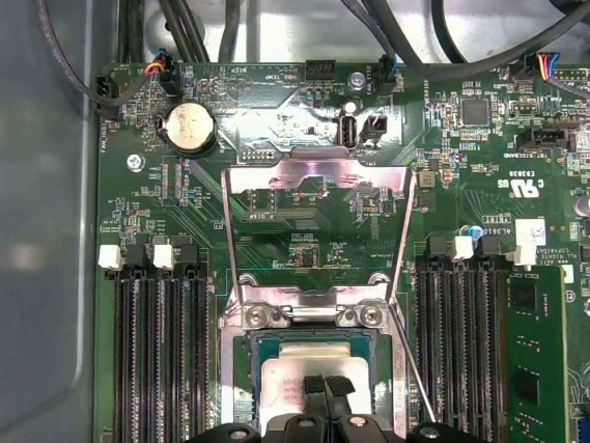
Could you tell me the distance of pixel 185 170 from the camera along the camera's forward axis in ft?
0.576

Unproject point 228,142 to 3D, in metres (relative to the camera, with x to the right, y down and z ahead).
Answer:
(-0.028, -0.033, 0.177)

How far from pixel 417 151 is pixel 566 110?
70 mm

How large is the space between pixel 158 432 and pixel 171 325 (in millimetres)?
43

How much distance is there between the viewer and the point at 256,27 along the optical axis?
0.198m

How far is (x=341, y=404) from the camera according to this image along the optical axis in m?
0.130

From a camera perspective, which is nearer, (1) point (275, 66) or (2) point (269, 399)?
(2) point (269, 399)

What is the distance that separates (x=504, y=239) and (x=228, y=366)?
0.420 ft

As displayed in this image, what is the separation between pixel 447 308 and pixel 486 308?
0.016 m

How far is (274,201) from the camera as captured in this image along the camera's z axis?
175mm

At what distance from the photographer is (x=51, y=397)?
0.465 feet

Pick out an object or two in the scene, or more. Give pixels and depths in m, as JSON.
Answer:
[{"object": "cover", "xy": [317, 164], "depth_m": 0.125}, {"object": "cpu", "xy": [282, 382], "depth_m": 0.159}]

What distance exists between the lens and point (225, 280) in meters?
0.171

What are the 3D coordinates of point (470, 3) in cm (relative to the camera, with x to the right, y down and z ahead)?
(8.4, -10.5, 19.9)

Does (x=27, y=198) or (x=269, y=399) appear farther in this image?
(x=269, y=399)

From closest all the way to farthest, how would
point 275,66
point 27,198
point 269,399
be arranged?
point 27,198
point 269,399
point 275,66

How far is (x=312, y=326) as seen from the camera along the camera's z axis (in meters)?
0.165

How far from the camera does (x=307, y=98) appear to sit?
0.180m
